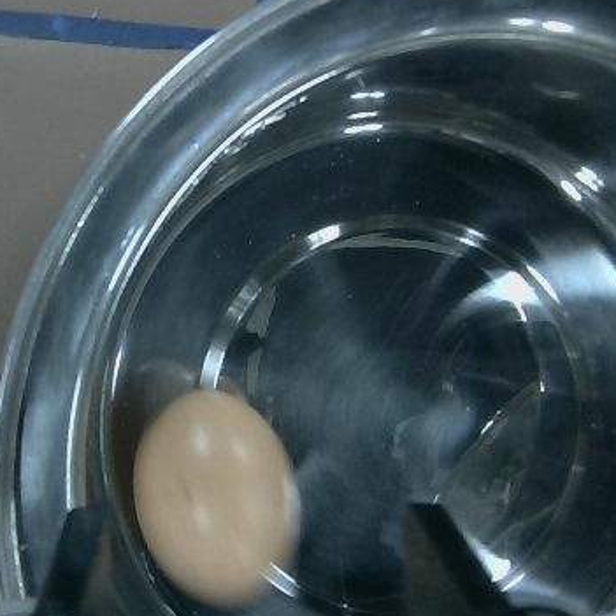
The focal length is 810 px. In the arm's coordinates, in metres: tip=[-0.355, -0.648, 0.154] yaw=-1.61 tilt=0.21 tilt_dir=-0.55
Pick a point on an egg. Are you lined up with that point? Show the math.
Egg: at (234, 525)
Spot straight below the gripper: (202, 474)
Error right in the image ≈ 0.010 m
Error up in the image ≈ -0.016 m
Image right, in the arm's axes = (cos(yaw), sin(yaw)) = (cos(-1.61), sin(-1.61)) = (-0.039, -0.999)
Image up, in the arm's axes = (-sin(yaw), cos(yaw)) = (0.999, -0.039)
Move = error right × image right + error up × image up = 0.010 × (-0.039, -0.999) + (-0.016) × (0.999, -0.039) = (-0.016, -0.009) m
New position = tip + move = (-0.355, -0.648) + (-0.016, -0.009) = (-0.371, -0.657) m
Length of the move = √((-0.016)² + (-0.009)²) = 0.018 m
Lined up (within 0.02 m)? 0.018 < 0.02, so yes
